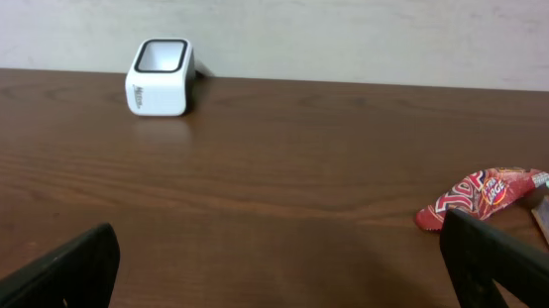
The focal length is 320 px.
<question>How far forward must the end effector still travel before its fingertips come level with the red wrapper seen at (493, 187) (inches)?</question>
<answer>7.8</answer>
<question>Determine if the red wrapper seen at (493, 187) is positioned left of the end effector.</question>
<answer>No</answer>
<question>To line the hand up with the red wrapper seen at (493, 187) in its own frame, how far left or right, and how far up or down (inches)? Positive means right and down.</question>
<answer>8.8, 4.6</answer>
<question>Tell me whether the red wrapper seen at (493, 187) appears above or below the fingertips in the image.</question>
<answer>Above</answer>
